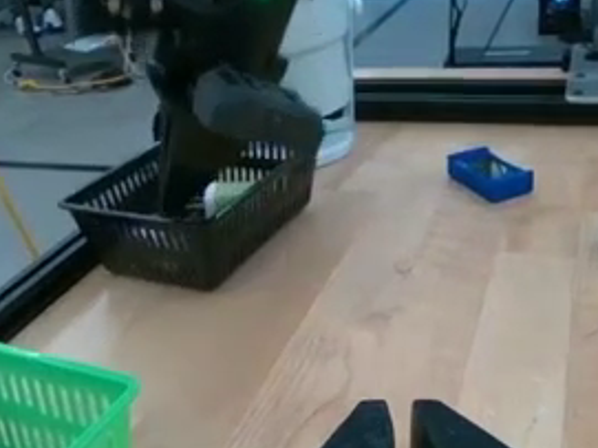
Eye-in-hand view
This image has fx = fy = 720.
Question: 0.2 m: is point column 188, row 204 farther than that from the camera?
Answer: yes

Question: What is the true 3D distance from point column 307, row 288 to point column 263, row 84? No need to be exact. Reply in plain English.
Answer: About 0.14 m.

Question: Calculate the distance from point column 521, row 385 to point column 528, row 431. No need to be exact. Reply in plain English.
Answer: Straight line: 0.03 m.

